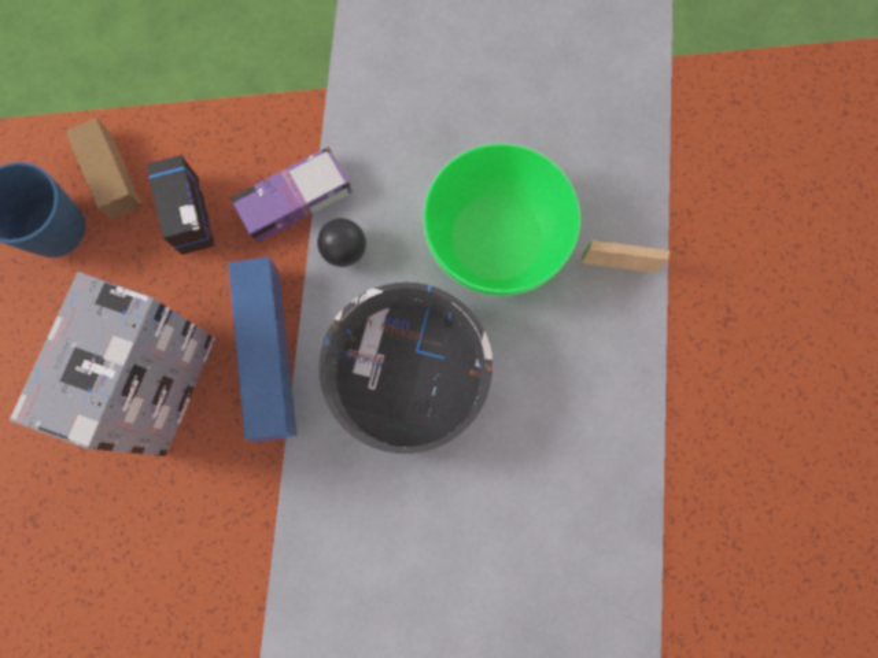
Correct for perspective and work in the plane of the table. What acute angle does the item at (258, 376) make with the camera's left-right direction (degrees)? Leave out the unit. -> 82
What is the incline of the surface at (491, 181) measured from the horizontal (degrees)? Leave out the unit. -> 50
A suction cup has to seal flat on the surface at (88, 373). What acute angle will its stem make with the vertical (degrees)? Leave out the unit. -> 0
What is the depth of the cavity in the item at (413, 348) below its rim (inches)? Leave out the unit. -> 2
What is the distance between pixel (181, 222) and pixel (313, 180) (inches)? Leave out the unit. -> 4
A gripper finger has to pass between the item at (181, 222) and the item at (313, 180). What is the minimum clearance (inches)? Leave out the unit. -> 1
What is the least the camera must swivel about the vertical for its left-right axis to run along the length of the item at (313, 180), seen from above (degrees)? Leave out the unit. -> 30
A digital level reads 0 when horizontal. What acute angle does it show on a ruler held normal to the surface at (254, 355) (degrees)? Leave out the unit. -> 90
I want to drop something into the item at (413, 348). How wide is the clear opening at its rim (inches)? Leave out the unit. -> 5
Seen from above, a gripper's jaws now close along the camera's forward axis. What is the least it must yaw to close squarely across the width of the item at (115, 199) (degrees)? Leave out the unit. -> 64
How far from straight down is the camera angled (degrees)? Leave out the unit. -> 12
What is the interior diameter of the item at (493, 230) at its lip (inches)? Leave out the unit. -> 4
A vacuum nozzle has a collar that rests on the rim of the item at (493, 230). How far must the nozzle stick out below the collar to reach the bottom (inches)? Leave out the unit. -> 2
